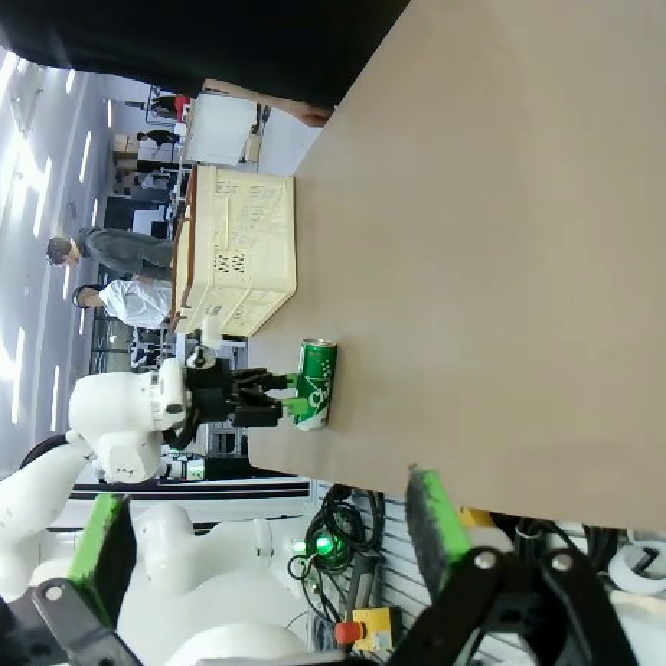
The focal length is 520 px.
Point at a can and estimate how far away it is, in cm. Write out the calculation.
Pixel: (319, 352)
Endpoints: (298, 382), (332, 387)
Size in pixels = sqrt((332 - 298)**2 + (387 - 382)**2) = 34 px
Actual size ~ 5.2 cm
Distance from the camera = focal length * actual size / size in pixels = 520 * 5.2 / 34 = 79.5 cm
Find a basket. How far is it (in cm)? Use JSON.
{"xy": [235, 277], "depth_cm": 93.1}
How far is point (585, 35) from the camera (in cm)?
29.2
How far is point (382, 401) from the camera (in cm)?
62.2
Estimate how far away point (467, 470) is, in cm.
44.6
